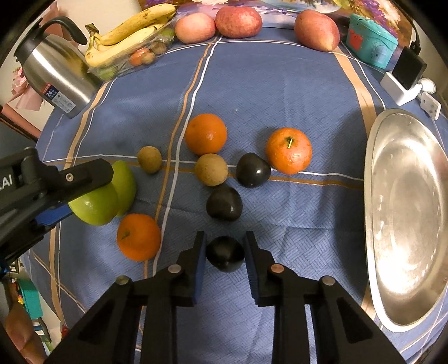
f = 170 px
Estimate depth: the dark plum.
1) 5 centimetres 2) 11 centimetres
Answer: 2)
Does the dark plum surpass 1 centimetre in width?
1) No 2) Yes
Answer: 2)
